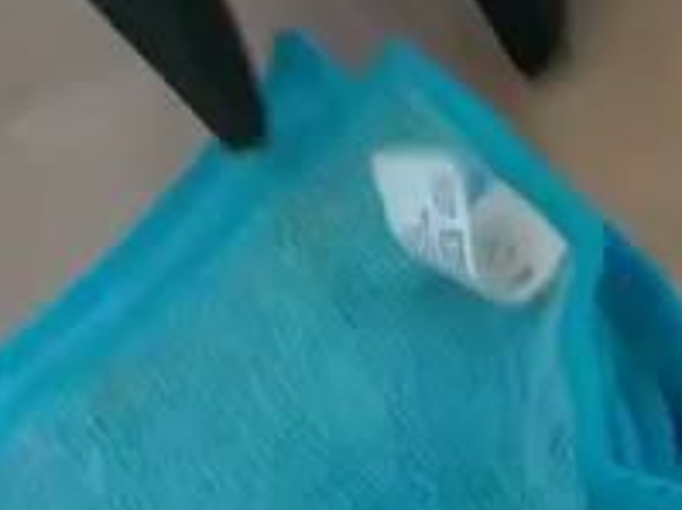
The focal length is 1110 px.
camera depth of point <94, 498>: 0.176 meters.
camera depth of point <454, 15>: 0.219 meters.
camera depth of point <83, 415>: 0.188 meters.
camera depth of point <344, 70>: 0.220 meters.
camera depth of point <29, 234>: 0.232 meters.
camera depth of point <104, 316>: 0.200 meters.
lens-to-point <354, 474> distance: 0.160 meters.
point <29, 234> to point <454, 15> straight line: 0.093 meters.
